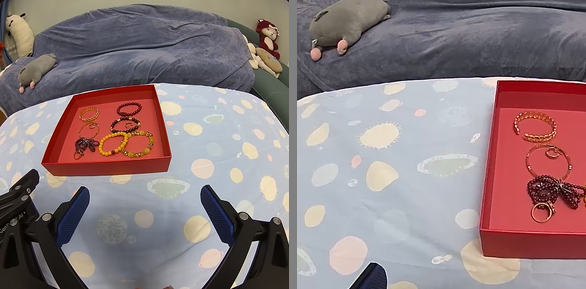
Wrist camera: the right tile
* **the grey plush at (348, 19)–the blue cover at (508, 7) distance:** 67.3 cm
* **the blue cover at (508, 7) observed depth:** 102.4 cm
* **the grey plush at (348, 19) depth:** 94.4 cm
* **distant one of the point at (535, 235), the point at (445, 109):** the point at (445, 109)
* **the point at (368, 203)–the point at (424, 128) distance:** 14.3 cm
* **distance camera to the point at (414, 117):** 41.5 cm
* **distant one of the point at (301, 48), the point at (348, 109):** the point at (301, 48)
